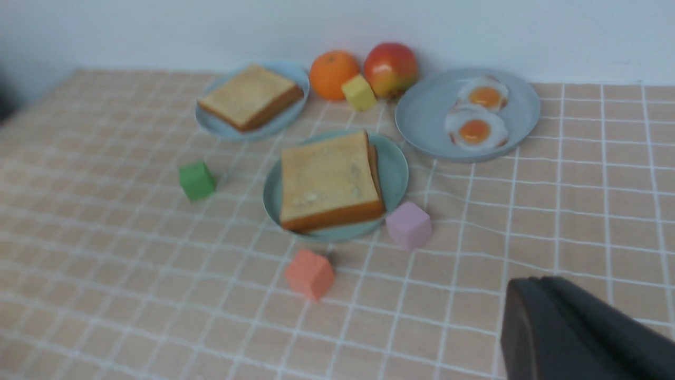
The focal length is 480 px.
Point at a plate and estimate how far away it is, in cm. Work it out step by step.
Pixel: (427, 101)
Opposite edges: (395, 115), (539, 115)
Size in the image = 539 - 395 = 144 px
Real size ≈ 18.6 cm
Distance from the camera = focal length · real size / size in the image = 480 · 18.6 / 144 = 62.0 cm
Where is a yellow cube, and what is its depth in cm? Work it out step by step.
Pixel: (357, 90)
Opposite edges: (351, 79), (367, 109)
Size in the image = √((367 - 351)² + (109 - 79)²) = 34 px
Real size ≈ 4.9 cm
Distance from the camera = focal length · real size / size in the image = 480 · 4.9 / 34 = 69.2 cm
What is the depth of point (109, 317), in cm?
55.6
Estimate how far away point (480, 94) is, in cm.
66.7
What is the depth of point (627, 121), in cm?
58.9
